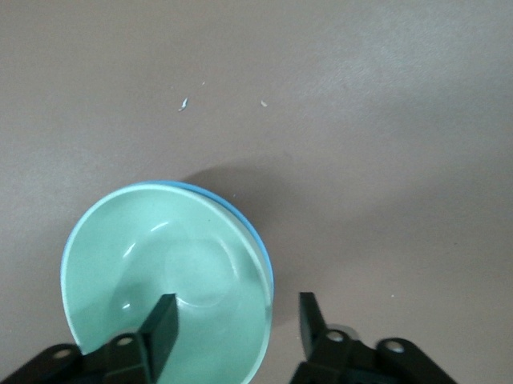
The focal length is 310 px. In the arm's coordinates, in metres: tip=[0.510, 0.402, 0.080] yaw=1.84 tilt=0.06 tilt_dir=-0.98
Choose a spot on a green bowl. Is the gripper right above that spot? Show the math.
Green bowl: at (160, 272)
Spot straight below the gripper: (247, 265)
Offset right in the picture ≈ -0.065 m
Offset up in the picture ≈ -0.007 m
Picture right, in the arm's axes = (cos(yaw), sin(yaw)) = (cos(1.84), sin(1.84)) = (-0.266, 0.964)
Picture up, in the arm's axes = (-sin(yaw), cos(yaw)) = (-0.964, -0.266)
Move = offset right × picture right + offset up × picture up = -0.065 × (-0.266, 0.964) + (-0.007) × (-0.964, -0.266) = (0.024, -0.061) m
Goal = tip + move = (0.510, 0.402) + (0.024, -0.061) = (0.534, 0.341) m
Length of the move = √(0.024² + (-0.061)²) = 0.066 m
Lined up (within 0.02 m)? 0.066 ≥ 0.02, so no
